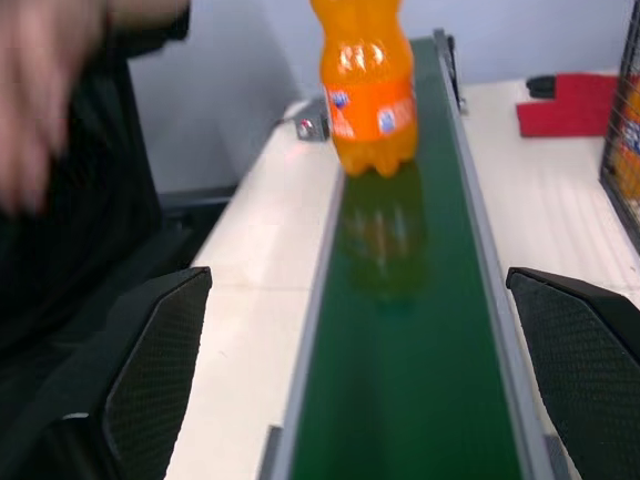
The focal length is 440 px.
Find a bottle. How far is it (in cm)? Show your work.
Location: (371, 82)
Opposite edges: (322, 81), (412, 70)
Size in the image = √((412 − 322)² + (81 − 70)²) = 91 px
Physical size ≈ 6.0 cm
Depth = focal length × physical size ÷ size in the image = 440 × 6.0 ÷ 91 = 29.0 cm
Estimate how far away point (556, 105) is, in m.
0.479
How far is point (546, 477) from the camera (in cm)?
13.5
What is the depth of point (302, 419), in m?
0.168
